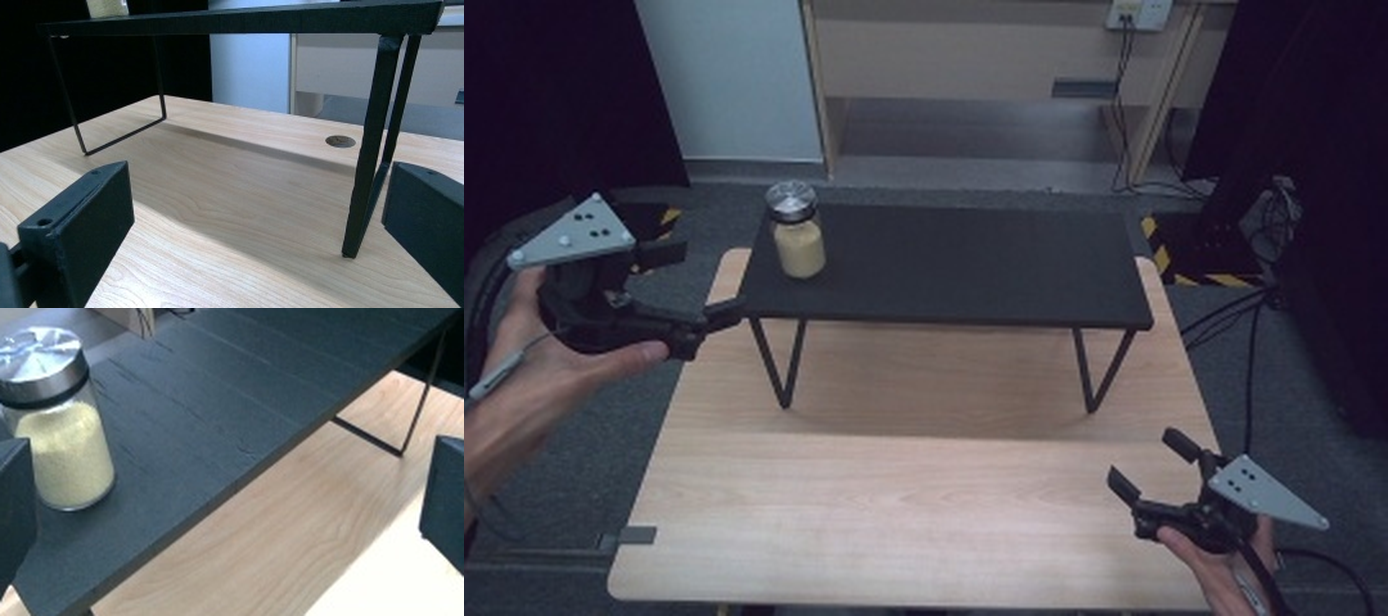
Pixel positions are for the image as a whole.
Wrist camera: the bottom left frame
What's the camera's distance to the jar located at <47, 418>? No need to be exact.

Approx. 21 cm.

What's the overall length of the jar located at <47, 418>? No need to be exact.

Approx. 10 cm.

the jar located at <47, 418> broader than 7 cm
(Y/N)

N.

